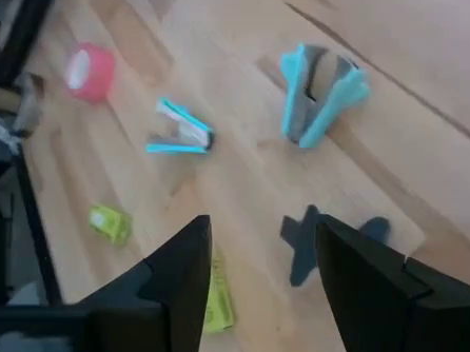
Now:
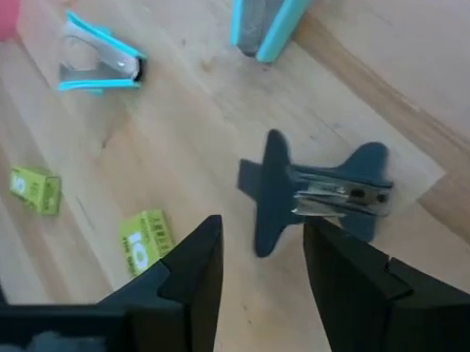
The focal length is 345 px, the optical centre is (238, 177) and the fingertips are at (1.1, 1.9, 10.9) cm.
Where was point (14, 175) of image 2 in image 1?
[93, 210]
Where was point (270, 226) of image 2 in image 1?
[305, 264]
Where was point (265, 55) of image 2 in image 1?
[305, 143]
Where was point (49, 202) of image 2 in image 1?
[121, 235]
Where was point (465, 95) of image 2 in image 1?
[442, 185]
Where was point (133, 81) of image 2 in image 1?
[204, 149]
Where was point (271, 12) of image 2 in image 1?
[312, 114]
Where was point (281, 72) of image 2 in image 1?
[317, 156]
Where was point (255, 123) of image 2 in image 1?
[295, 191]
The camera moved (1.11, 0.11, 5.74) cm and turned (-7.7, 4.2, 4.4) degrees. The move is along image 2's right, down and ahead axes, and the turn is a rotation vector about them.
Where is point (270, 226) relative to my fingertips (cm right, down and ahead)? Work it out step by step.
In image 1: (305, 264)
Lens distortion: small, but there's too little parallax to triangulate reliably
Depth by eye ~ 11.5 cm
Right of the camera = (x - centre x) * depth / focal length = (270 - 238) * 11.5 / 345 = 1.1 cm
Down from the camera = (y - centre y) * depth / focal length = (226 - 177) * 11.5 / 345 = 1.6 cm
From the fingertips = (right, down, depth) - fingertips = (1.1, 1.6, 11.5) - (1.1, 1.9, 10.9) = (0.0, -0.3, 0.6) cm
If I closed now, would that point be between the fingertips? maybe
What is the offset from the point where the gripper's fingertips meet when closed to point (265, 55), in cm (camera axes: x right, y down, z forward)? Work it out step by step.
In image 1: (305, 143)
Lens distortion: small
Without the rotation = (305, 143) rotated by (7.7, -4.2, -4.4) degrees = (276, 92)
Shift in y = 92 - 55 = 37 px
Pixels from centre = 92 - 177 = -85 px
Depth = (focal length * move down - pixels from centre * move ahead) / shift = (345 * 0.11 - (-85) * 5.74) / 37 = (37.95 - (-487.9)) / 37 = 525.85 / 37 = 14.2 cm
Right of the camera = (x - centre x) * depth / focal length = (265 - 238) * 14.2 / 345 = 1.1 cm
Down from the camera = (y - centre y) * depth / focal length = (55 - 177) * 14.2 / 345 = -5.0 cm
From the fingertips = (right, down, depth) - fingertips = (1.1, -5.0, 14.2) - (1.1, 1.9, 10.9) = (0.0, -6.9, 3.3) cm
If I closed now, would that point be between the fingertips? no
